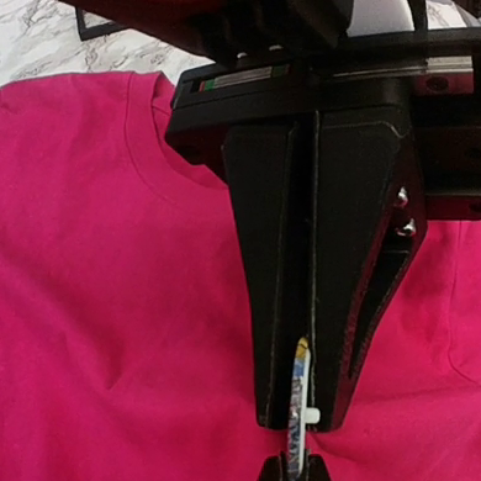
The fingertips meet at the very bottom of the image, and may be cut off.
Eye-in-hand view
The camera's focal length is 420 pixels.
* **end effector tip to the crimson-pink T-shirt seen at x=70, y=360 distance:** 13.1 centimetres
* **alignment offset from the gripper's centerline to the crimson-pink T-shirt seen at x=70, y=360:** left: 10.5 centimetres, then down: 2.9 centimetres
